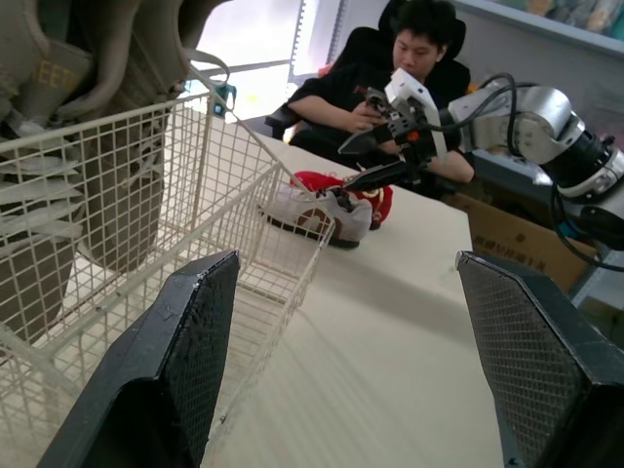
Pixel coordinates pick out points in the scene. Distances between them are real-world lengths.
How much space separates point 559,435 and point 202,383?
0.061 m

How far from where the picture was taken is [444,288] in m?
0.525

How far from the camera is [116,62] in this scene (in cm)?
20.4

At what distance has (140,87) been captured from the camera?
0.248 metres

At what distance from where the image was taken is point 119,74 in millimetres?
206

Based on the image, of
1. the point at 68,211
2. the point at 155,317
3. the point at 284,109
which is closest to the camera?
the point at 155,317

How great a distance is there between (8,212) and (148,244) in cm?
14.2

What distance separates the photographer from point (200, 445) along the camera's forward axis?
0.072m

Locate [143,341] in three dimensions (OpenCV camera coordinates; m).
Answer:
(-0.027, 0.018, 0.061)

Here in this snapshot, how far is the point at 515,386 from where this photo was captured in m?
0.073

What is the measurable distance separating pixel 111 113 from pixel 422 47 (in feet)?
3.759

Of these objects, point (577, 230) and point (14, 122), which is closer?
point (14, 122)

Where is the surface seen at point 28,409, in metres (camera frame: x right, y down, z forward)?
(-0.173, 0.108, 0.230)

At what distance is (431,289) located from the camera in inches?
20.16

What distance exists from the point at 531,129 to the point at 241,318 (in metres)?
0.351

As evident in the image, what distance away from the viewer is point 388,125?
460 mm

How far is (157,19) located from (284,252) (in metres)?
0.300

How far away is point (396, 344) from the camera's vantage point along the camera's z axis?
1.326ft

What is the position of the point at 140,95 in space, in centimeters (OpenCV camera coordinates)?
(-11.4, -9.0, 25.1)

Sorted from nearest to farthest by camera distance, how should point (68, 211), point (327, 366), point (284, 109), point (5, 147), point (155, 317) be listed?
point (155, 317), point (5, 147), point (68, 211), point (327, 366), point (284, 109)

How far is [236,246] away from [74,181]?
20.0 cm

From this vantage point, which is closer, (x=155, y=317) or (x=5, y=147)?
(x=155, y=317)

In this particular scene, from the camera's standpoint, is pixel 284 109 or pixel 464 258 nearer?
pixel 464 258
